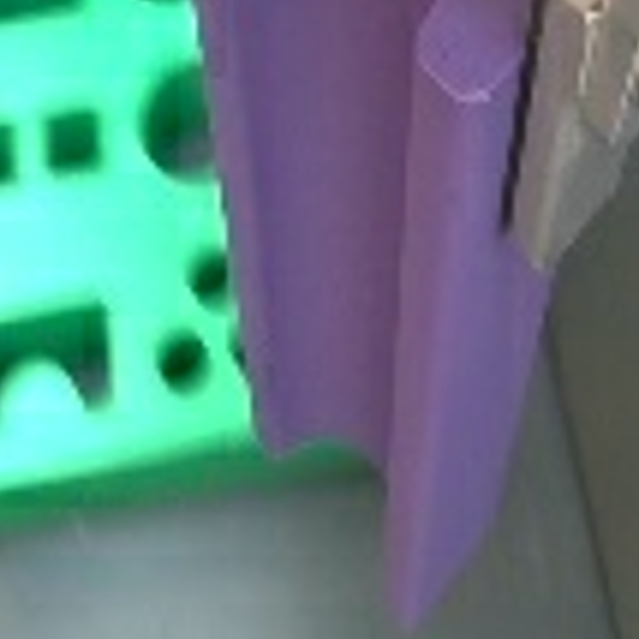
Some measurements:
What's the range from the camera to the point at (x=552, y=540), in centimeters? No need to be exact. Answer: 43 centimeters
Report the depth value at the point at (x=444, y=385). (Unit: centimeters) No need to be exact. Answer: 15 centimeters
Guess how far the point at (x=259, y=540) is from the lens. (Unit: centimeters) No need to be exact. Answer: 43 centimeters
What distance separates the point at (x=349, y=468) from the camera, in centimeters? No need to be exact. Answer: 44 centimeters
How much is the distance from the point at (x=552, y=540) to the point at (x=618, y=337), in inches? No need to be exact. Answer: 3 inches
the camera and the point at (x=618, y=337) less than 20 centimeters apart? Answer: no
